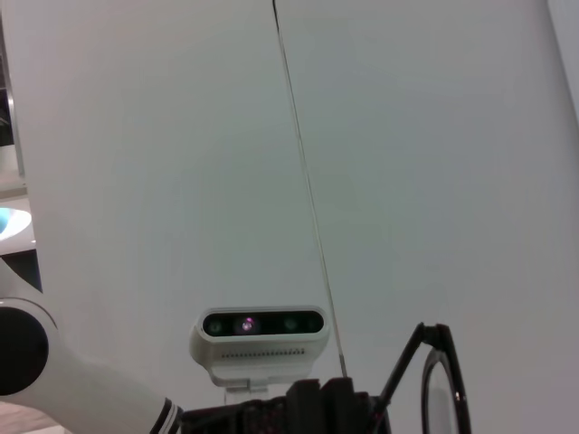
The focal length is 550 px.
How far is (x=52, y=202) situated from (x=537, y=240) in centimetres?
66.1

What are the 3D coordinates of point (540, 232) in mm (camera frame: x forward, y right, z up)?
(752, 333, -20)

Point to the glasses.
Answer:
(446, 383)

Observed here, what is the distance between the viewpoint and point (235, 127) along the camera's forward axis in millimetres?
762

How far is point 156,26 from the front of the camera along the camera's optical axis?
2.543ft

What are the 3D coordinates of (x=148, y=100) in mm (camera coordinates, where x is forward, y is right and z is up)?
(764, -204, 164)

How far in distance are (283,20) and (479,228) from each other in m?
0.398

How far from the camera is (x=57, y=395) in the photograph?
36.6 cm

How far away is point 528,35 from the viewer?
2.558 ft

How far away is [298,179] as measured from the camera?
75.6 cm

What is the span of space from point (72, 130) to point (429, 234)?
1.673 ft

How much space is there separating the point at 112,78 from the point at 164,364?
15.72 inches

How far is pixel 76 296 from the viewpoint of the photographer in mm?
736

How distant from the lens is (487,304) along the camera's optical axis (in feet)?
2.437

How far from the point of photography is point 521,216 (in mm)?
754
